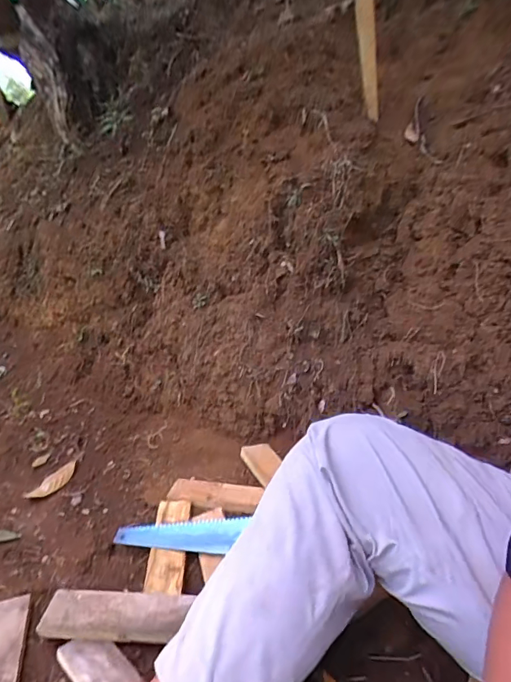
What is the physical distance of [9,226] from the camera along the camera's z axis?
1741 mm

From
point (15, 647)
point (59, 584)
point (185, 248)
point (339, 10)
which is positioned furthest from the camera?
point (339, 10)

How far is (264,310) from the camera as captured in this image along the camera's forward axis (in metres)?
1.009

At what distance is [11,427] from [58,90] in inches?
62.26

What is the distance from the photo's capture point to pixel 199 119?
1309mm

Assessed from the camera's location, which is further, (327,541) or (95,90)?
(95,90)

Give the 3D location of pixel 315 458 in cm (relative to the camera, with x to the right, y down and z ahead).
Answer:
(7.5, 14.7, 53.6)

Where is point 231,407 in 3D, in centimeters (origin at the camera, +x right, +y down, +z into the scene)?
(-5.5, 15.2, 98.6)

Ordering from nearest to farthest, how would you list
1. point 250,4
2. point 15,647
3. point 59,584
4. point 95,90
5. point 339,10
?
point 15,647 → point 59,584 → point 339,10 → point 250,4 → point 95,90

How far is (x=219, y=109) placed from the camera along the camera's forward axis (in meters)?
1.320

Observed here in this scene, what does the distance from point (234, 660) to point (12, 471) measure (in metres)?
0.816

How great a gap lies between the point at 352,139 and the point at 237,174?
326 mm

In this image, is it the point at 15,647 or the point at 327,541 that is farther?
the point at 15,647

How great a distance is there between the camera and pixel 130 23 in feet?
7.207

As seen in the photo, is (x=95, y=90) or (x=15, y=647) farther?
(x=95, y=90)

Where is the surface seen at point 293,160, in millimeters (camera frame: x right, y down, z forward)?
(95, -457, 1084)

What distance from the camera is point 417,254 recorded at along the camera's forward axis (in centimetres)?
93.5

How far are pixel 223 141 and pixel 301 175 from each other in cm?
33.5

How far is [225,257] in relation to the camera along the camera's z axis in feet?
3.586

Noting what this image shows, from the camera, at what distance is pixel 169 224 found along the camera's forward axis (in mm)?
1213

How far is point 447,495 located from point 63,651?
0.563 meters

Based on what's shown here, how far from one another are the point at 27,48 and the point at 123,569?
230.5 centimetres

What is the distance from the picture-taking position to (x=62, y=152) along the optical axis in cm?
193.5
